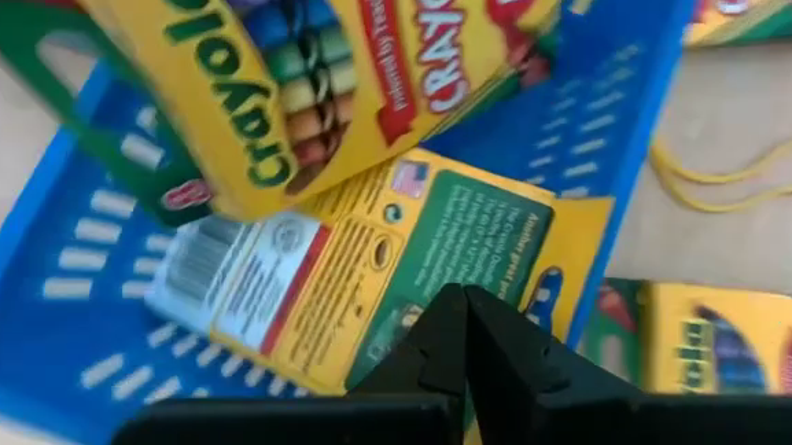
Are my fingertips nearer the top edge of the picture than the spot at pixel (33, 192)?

no

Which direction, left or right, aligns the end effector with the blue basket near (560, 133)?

right

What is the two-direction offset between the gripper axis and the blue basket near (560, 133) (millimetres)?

27 mm right and 36 mm up

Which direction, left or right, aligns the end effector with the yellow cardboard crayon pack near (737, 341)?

right

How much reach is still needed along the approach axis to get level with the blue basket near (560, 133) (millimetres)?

25 mm

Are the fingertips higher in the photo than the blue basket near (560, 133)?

no

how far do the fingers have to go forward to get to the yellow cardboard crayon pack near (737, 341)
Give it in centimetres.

1.6 cm

